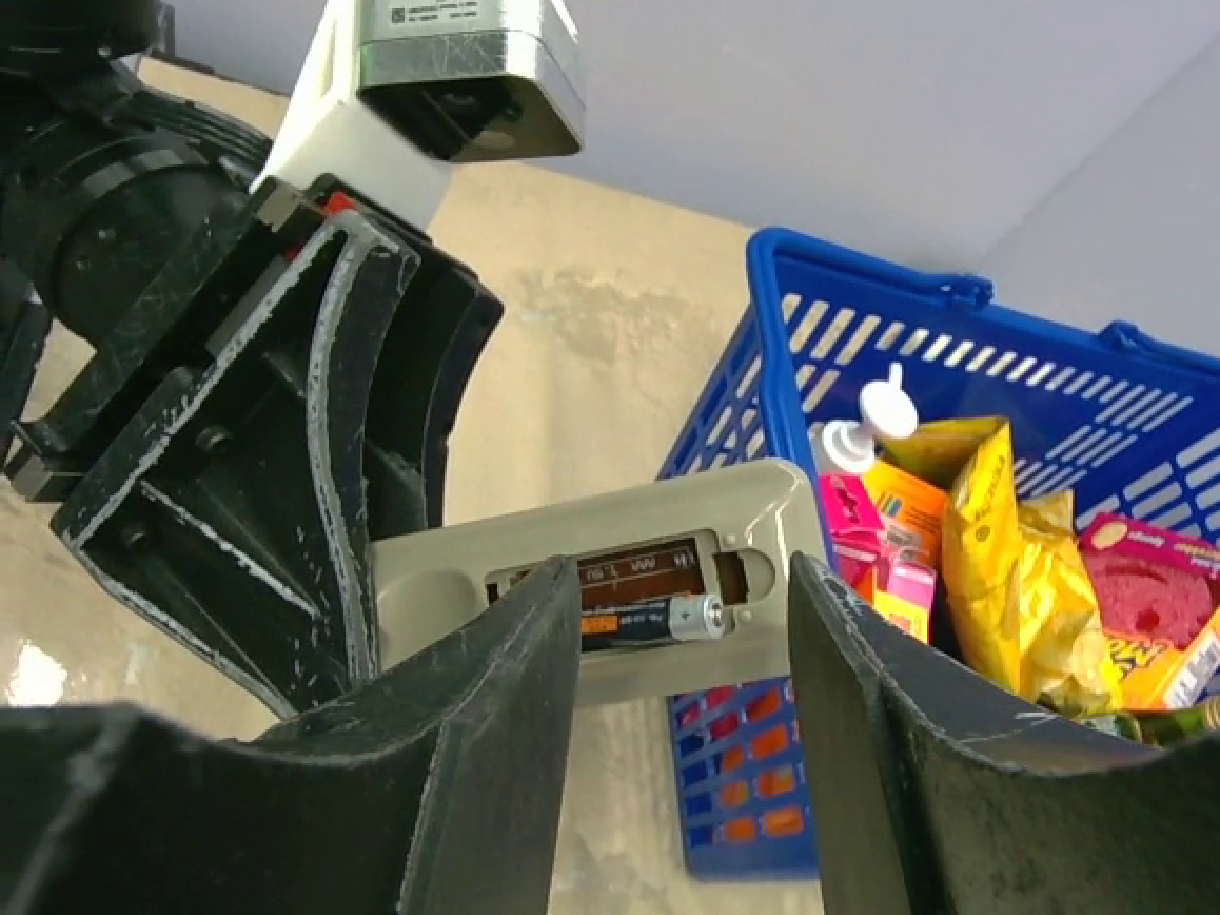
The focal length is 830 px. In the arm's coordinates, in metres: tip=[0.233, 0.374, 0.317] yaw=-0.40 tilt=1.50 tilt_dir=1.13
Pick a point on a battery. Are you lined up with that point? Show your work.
Battery: at (681, 618)
Where the gripper would land if lowered vertically: (394, 860)
Offset right in the image ≈ 0.013 m
Offset up in the image ≈ 0.007 m
Image right, in the arm's axes = (cos(yaw), sin(yaw)) = (cos(-0.40), sin(-0.40)) = (0.921, -0.389)
Image up, in the arm's axes = (-sin(yaw), cos(yaw)) = (0.389, 0.921)
Move = offset right · image right + offset up · image up = 0.013 · (0.921, -0.389) + 0.007 · (0.389, 0.921) = (0.015, 0.001) m
New position = tip + move = (0.233, 0.374) + (0.015, 0.001) = (0.248, 0.375) m
Length of the move = √(0.015² + 0.001²) = 0.015 m
Lined up (within 0.02 m)? 0.015 < 0.02, so yes
